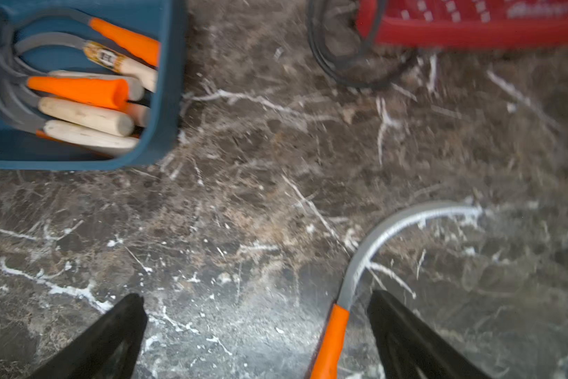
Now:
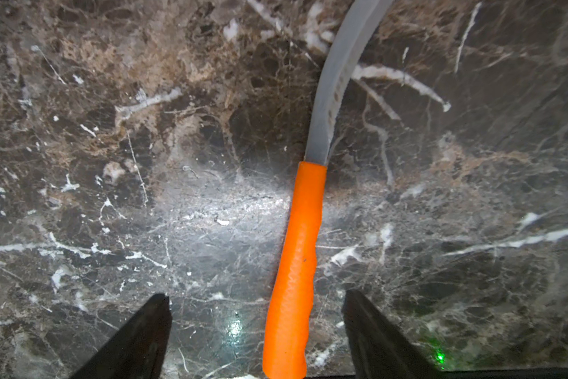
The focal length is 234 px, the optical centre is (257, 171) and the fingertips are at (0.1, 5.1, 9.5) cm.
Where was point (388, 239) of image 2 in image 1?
[383, 373]
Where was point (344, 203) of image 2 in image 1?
[356, 338]
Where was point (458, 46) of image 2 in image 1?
[417, 266]
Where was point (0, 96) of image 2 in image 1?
[182, 221]
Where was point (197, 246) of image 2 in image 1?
[257, 344]
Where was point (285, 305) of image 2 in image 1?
out of view
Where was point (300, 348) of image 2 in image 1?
out of view
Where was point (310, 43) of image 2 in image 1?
[346, 244]
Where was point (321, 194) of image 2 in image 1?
[344, 328]
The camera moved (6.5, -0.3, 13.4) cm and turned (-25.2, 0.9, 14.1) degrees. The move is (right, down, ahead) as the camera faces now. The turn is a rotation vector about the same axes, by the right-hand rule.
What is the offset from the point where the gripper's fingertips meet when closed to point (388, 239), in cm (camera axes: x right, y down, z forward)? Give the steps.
In image 1: (383, 373)
Lens distortion: small, but non-square pixels can throw off triangulation
Estimated depth ~ 14.7 cm
Right of the camera ~ 8.3 cm
Down from the camera ~ 4.0 cm
From the fingertips = (right, down, depth) - fingertips = (8.3, 4.0, 14.7) - (0.1, 5.1, 9.5) = (8.2, -1.1, 5.2) cm
Would closing now pinch that exact spot? no
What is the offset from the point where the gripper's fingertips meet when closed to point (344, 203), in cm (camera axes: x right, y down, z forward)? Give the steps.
In image 1: (356, 338)
Lens distortion: small, but non-square pixels can throw off triangulation
Estimated depth ~ 14.2 cm
Right of the camera = (x - centre x) * depth / focal length = (344 - 257) * 14.2 / 234 = 5.3 cm
Down from the camera = (y - centre y) * depth / focal length = (203 - 171) * 14.2 / 234 = 1.9 cm
From the fingertips = (right, down, depth) - fingertips = (5.3, 1.9, 14.2) - (0.1, 5.1, 9.5) = (5.2, -3.2, 4.7) cm
Would closing now pinch that exact spot? no
